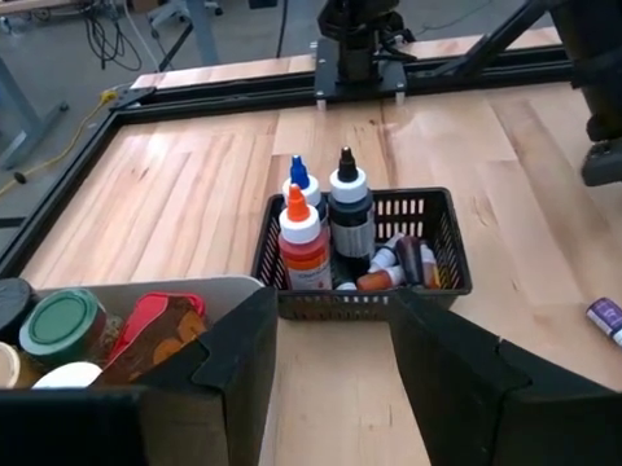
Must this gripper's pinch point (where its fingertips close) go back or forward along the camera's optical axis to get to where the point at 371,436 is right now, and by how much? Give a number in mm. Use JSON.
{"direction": "forward", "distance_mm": 162}

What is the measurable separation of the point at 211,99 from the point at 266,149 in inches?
6.23

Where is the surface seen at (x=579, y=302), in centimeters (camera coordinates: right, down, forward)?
(20.5, 5.3, 32.4)

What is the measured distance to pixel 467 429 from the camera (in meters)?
0.069

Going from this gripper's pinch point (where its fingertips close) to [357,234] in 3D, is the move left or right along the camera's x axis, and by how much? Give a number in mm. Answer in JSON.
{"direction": "right", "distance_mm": 28}

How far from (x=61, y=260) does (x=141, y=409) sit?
1.521ft

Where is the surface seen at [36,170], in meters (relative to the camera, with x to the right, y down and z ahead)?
(-1.489, -0.342, 2.215)

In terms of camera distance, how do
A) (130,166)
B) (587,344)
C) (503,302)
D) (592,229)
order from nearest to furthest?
(587,344)
(503,302)
(592,229)
(130,166)

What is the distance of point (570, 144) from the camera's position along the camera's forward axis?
1.528 feet

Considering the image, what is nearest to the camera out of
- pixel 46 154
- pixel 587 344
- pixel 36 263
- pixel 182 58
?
pixel 587 344

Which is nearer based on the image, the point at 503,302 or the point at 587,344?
the point at 587,344

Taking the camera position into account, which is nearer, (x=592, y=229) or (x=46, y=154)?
(x=592, y=229)

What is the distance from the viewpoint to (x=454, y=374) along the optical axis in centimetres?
7.2

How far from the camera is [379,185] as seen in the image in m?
0.453

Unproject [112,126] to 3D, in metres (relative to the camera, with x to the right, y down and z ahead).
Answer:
(-0.295, -0.158, 0.610)

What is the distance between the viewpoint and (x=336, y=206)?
0.312m

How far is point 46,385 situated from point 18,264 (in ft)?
0.935

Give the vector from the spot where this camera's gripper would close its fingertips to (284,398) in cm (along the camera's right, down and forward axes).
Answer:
(-2.6, 9.7, 18.6)

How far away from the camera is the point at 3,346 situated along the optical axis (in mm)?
213

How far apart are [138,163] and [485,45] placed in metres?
0.475

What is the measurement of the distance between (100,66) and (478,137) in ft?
11.310

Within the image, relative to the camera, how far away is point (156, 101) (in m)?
0.656

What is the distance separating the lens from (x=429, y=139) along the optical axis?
506mm

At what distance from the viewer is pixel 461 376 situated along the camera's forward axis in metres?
0.070

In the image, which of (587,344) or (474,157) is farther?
(474,157)

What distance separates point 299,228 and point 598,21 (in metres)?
0.269

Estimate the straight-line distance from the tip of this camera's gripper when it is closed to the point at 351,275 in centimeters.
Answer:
23.3
